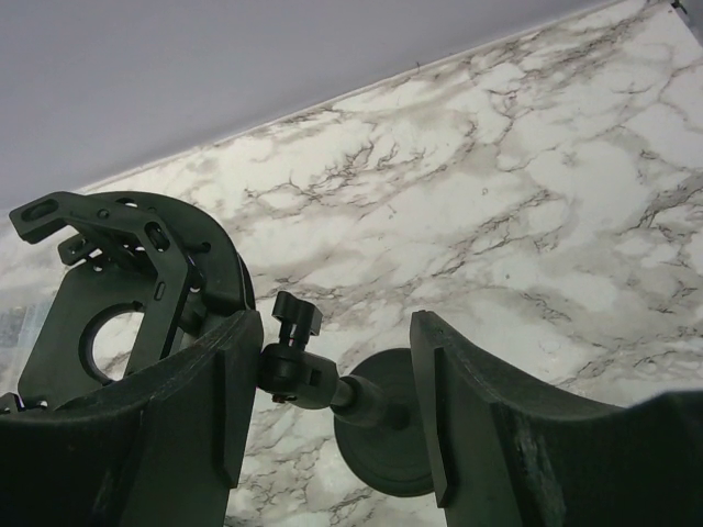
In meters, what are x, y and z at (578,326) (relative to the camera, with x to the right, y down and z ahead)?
(0.172, 0.047, 0.330)

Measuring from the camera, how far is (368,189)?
1.414 ft

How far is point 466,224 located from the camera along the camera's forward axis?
387 millimetres

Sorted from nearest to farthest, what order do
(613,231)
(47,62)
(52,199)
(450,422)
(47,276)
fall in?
1. (450,422)
2. (52,199)
3. (613,231)
4. (47,62)
5. (47,276)

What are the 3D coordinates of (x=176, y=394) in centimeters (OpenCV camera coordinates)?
(-3.3, 2.4, 7.8)

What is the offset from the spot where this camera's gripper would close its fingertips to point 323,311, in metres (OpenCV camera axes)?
(-0.022, 0.022, 0.246)

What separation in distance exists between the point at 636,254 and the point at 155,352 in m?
0.354

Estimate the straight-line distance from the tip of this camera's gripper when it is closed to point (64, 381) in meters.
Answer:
0.109

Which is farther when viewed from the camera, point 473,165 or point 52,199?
point 473,165

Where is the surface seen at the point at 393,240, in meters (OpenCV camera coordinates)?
(0.037, -0.023, 0.402)

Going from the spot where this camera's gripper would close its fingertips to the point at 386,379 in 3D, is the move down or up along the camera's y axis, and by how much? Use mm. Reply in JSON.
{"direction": "down", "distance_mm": 70}

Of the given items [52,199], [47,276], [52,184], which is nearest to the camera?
[52,199]

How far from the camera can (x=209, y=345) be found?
108 mm

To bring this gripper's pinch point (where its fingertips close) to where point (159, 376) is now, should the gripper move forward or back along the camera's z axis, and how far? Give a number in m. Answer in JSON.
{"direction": "back", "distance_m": 0.060}

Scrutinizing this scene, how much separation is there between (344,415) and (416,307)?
17.6 cm

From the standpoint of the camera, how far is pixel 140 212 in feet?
0.461

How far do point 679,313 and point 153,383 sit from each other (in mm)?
362

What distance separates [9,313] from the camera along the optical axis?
500 millimetres

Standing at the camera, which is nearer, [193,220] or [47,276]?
[193,220]

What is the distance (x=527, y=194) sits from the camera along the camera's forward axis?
0.382 meters

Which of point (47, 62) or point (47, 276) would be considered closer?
point (47, 62)

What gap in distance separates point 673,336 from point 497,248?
0.142 m

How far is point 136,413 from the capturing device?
0.065 metres

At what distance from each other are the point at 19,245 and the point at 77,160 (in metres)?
0.141

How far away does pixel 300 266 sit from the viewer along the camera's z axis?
1.377 ft

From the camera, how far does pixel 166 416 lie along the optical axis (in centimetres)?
7.3

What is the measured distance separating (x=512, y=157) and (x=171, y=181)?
383 mm
